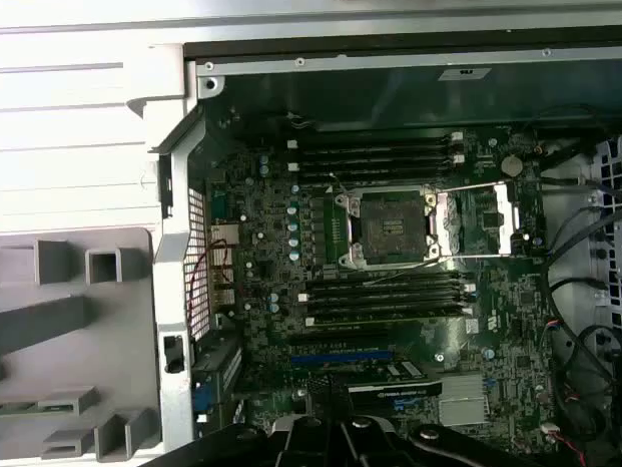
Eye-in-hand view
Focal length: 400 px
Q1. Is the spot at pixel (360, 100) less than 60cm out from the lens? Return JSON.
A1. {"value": true}

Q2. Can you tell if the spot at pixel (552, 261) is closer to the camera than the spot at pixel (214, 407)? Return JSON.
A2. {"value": false}

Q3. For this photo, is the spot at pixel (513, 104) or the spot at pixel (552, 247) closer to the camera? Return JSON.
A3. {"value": "spot at pixel (513, 104)"}

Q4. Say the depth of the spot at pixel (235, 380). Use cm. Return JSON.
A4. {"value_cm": 31.0}

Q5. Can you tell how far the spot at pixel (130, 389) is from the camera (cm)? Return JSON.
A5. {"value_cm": 36.7}

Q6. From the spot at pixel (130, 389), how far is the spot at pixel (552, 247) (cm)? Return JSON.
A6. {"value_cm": 42.0}

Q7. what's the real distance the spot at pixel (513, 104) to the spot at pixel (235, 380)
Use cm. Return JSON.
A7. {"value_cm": 31.3}

